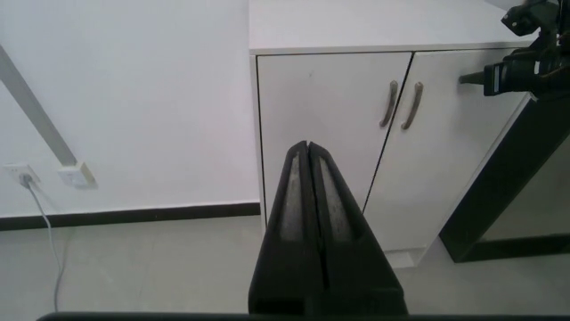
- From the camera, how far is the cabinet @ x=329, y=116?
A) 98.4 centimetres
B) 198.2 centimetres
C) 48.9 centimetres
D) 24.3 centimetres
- C
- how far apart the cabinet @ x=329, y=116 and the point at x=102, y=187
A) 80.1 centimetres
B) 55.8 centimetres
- A
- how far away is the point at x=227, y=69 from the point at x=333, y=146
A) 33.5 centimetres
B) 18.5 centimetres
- A
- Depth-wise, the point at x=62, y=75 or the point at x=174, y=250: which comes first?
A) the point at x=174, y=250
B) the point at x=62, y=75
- B
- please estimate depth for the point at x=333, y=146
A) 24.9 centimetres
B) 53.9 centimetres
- B
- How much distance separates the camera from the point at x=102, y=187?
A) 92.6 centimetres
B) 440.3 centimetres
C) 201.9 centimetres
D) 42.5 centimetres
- A
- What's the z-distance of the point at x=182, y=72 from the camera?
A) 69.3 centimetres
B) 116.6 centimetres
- A
